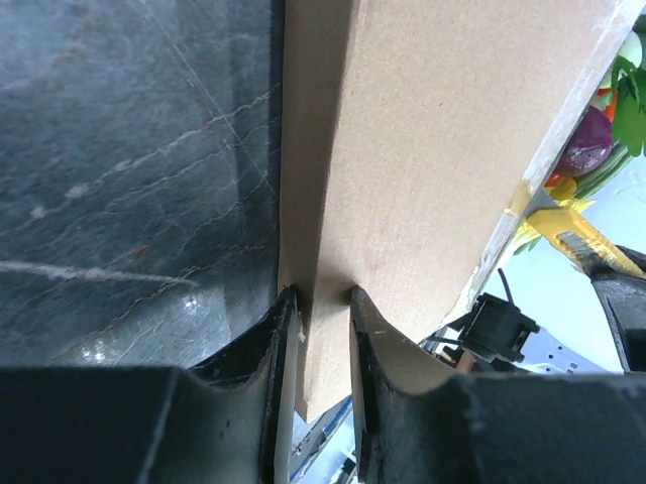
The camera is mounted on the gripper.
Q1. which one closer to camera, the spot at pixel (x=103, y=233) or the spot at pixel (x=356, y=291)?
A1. spot at pixel (x=103, y=233)

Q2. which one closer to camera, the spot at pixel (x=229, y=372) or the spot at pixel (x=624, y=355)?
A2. spot at pixel (x=229, y=372)

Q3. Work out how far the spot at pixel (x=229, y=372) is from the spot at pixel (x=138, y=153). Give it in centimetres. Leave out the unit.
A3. 4.7

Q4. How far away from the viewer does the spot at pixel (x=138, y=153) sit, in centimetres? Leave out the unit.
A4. 8.0

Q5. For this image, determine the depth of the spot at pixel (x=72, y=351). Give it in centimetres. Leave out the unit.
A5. 9.0

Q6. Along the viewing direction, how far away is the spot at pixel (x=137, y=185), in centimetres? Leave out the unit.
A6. 8.3

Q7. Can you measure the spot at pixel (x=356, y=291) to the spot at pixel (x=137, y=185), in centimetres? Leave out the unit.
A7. 7.7

